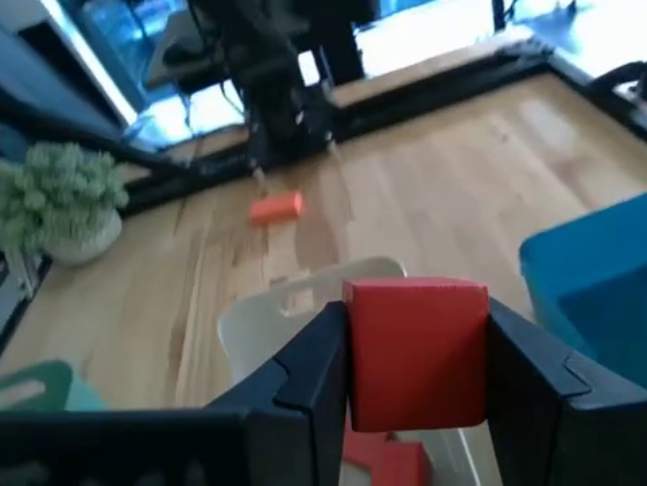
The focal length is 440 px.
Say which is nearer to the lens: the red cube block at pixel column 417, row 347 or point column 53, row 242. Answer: red cube block at pixel column 417, row 347
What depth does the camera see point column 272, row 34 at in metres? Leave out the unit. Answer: 0.514
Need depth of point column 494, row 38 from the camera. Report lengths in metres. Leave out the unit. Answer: 0.671
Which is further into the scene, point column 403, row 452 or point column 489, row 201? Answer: point column 489, row 201
